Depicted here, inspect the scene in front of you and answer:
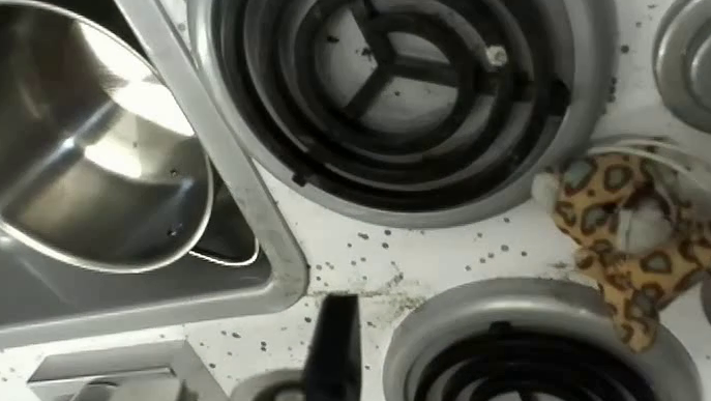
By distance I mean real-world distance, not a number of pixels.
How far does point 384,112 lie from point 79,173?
164 mm

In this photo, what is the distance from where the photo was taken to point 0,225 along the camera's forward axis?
0.36 meters

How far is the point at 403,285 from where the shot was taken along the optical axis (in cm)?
31.1

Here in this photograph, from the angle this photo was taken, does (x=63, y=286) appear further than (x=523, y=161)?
Yes

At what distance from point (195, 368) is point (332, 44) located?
196 mm

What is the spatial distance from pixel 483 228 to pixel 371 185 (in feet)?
0.15

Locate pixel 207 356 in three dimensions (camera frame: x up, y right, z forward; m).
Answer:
(-0.077, -0.072, 0.378)

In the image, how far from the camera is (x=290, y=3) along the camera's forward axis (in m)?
0.24

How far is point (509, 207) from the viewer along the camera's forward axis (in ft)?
0.86

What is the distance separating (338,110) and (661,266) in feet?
0.39

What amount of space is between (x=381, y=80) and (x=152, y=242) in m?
0.16

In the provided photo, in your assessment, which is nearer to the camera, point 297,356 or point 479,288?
point 479,288

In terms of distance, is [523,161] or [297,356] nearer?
[523,161]

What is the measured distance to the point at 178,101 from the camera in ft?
0.94

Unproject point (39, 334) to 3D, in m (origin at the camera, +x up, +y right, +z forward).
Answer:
(-0.067, -0.156, 0.396)

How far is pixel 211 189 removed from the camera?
0.32 m

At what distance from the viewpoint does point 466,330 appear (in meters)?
0.30

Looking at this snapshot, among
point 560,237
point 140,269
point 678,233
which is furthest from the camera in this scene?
point 140,269

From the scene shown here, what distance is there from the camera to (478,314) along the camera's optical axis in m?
0.29

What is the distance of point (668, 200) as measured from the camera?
22.6 centimetres

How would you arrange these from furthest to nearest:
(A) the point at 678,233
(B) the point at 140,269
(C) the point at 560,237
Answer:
(B) the point at 140,269, (C) the point at 560,237, (A) the point at 678,233

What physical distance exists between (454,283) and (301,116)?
93mm

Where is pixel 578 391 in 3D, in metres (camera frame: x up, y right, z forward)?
(-0.077, 0.090, 0.298)
